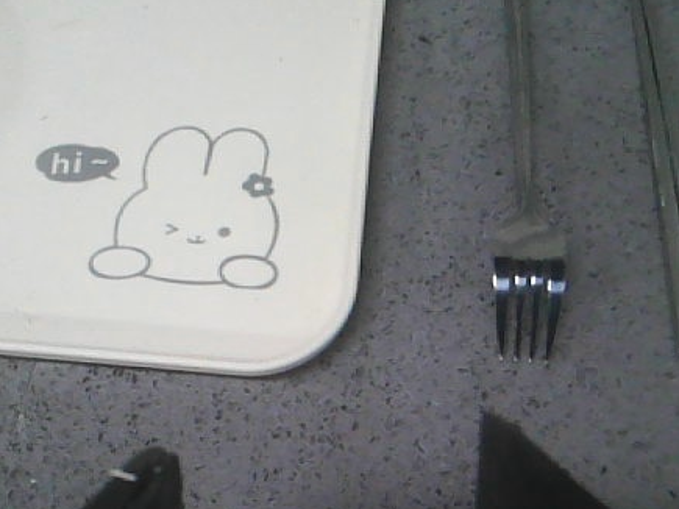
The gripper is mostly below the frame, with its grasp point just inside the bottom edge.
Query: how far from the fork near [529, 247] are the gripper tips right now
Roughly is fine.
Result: about 0.18 m
